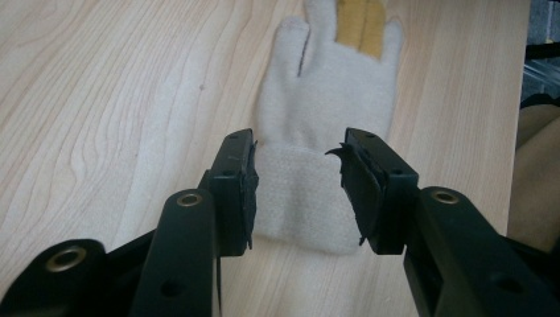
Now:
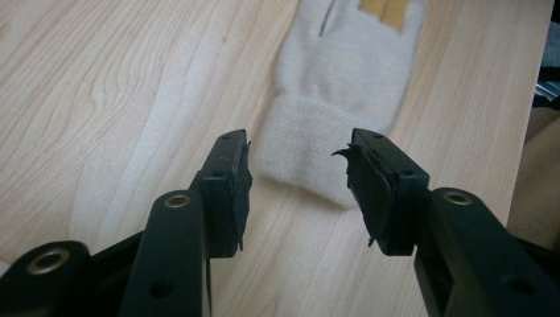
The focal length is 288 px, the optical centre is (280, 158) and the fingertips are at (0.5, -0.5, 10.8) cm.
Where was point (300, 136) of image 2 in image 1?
[289, 189]
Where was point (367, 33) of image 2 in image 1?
[347, 68]
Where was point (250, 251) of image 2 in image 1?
[253, 304]
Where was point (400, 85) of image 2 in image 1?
[385, 117]
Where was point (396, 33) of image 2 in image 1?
[376, 62]
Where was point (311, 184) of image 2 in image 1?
[304, 241]
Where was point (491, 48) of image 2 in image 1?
[473, 61]
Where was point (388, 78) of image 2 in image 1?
[373, 112]
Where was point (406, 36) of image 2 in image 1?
[386, 63]
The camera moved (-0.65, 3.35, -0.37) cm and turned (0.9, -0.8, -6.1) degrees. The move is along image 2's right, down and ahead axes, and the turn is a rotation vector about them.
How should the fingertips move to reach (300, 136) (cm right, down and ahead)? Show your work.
Match in image 1: (289, 189)
Lens distortion: small
Corrected for the turn = (289, 189) rotated by (-0.9, 0.8, 6.1) degrees = (289, 195)
Shift in y = 195 − 136 = 59 px
Pixels from centre = 195 − 158 = 37 px
Depth = (focal length × move down − pixels from centre × move ahead) ÷ shift = (288 × 3.35 − 37 × (-0.37)) ÷ 59 = (964.8 − (-13.69)) ÷ 59 = 978.49 ÷ 59 = 16.6 cm
Right of the camera = (x − centre x) × depth ÷ focal length = (300 − 280) × 16.6 ÷ 288 = 1.2 cm
Down from the camera = (y − centre y) × depth ÷ focal length = (136 − 158) × 16.6 ÷ 288 = -1.3 cm
From the fingertips = (right, down, depth) − fingertips = (1.2, -1.3, 16.6) − (0.5, -0.5, 10.8) = (0.7, -0.8, 5.8) cm
Would the fingertips close on that exact spot? no
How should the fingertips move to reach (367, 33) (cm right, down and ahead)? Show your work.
Match in image 1: (347, 68)
Lens distortion: small
Corrected for the turn = (347, 68) rotated by (-0.9, 0.8, 6.1) degrees = (360, 80)
Shift in y = 80 − 33 = 47 px
Pixels from centre = 80 − 158 = -78 px
Depth = (focal length × move down − pixels from centre × move ahead) ÷ shift = (288 × 3.35 − (-78) × (-0.37)) ÷ 47 = (964.8 − 28.86) ÷ 47 = 935.94 ÷ 47 = 19.9 cm
Right of the camera = (x − centre x) × depth ÷ focal length = (367 − 280) × 19.9 ÷ 288 = 6.0 cm
Down from the camera = (y − centre y) × depth ÷ focal length = (33 − 158) × 19.9 ÷ 288 = -8.6 cm
From the fingertips = (right, down, depth) − fingertips = (6.0, -8.6, 19.9) − (0.5, -0.5, 10.8) = (5.5, -8.1, 9.1) cm
Would the fingertips close on that exact spot? no
